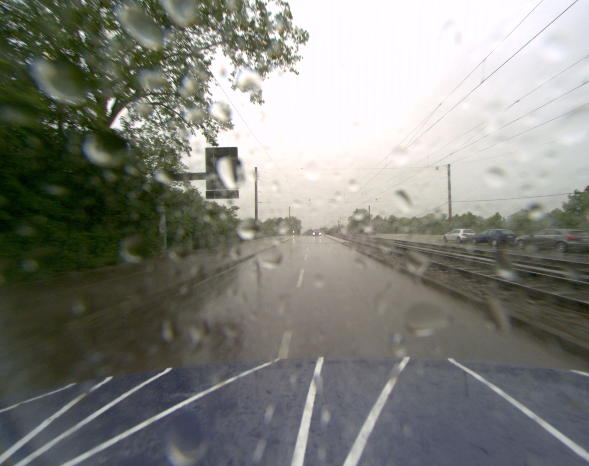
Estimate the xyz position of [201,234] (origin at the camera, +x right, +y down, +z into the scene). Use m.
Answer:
(-7.31, 0.11, 21.31)

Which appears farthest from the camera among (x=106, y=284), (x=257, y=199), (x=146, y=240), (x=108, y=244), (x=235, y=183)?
(x=257, y=199)

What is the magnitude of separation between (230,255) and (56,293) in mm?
9020

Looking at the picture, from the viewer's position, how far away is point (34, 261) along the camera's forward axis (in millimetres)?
8082

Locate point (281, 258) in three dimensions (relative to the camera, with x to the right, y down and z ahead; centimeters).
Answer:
(-65, 149, 1490)

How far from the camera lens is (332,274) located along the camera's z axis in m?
8.73

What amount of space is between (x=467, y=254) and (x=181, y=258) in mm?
15586

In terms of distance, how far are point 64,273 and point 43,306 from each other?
3.39 m

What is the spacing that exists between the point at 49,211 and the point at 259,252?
1123cm

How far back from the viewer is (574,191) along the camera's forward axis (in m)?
22.6

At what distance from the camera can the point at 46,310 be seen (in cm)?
578

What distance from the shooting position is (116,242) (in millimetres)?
11082

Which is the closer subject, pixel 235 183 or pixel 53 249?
pixel 53 249

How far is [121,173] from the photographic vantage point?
40.4ft

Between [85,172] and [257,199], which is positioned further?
[257,199]

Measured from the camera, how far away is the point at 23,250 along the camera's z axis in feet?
25.9

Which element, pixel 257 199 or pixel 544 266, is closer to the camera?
pixel 544 266

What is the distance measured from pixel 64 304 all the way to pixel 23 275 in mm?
2931

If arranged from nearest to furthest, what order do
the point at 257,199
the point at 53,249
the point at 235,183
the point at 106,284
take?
1. the point at 106,284
2. the point at 53,249
3. the point at 235,183
4. the point at 257,199

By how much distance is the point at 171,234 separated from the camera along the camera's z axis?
1615cm

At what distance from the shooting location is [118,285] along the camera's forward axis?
26.4 ft

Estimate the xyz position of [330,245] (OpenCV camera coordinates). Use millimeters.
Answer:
(3484, 1131, 23472)

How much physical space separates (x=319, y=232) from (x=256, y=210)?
23.7 meters
